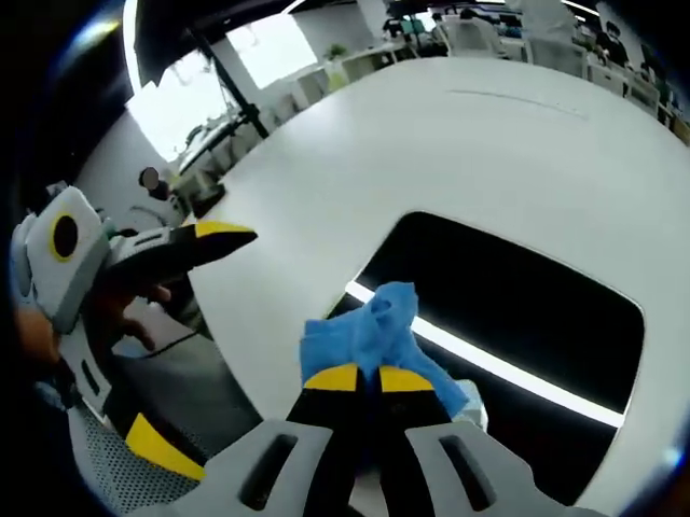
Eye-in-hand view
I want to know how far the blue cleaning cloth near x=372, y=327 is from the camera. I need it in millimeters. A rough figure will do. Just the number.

114

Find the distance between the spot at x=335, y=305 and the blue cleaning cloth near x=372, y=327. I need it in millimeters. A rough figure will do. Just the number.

58

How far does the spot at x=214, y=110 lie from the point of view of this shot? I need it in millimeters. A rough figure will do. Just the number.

2563

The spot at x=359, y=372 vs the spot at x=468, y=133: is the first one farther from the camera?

No.

